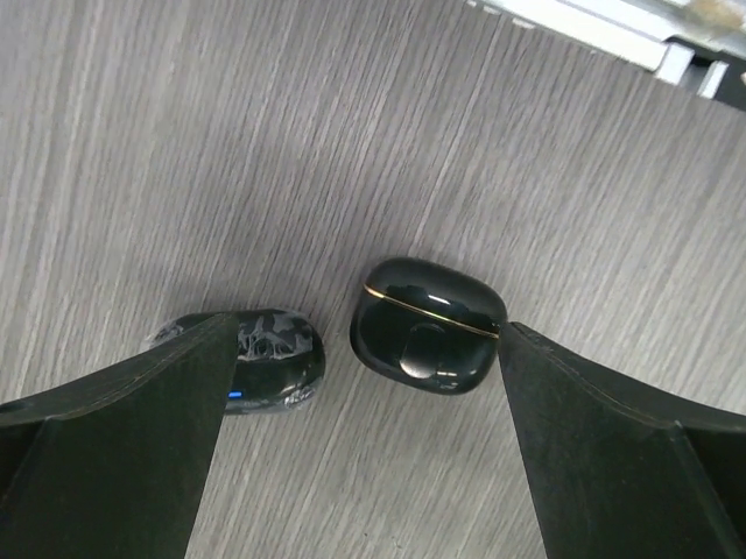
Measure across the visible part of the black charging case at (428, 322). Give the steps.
Real span ≈ 4.3 cm
Edges: (408, 384), (447, 268)
Apparent span = √((447 − 408)² + (384 − 268)²) = 122 px
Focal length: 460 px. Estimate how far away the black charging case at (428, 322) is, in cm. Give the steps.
Depth = focal length × real span ÷ apparent span = 460 × 4.3 ÷ 122 = 16.2 cm
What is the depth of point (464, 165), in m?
0.17
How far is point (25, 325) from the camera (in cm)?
18.7
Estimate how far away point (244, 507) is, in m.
0.20
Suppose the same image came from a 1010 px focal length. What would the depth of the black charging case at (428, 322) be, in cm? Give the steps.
Depth = focal length × real span ÷ apparent span = 1010 × 4.3 ÷ 122 = 35.6 cm
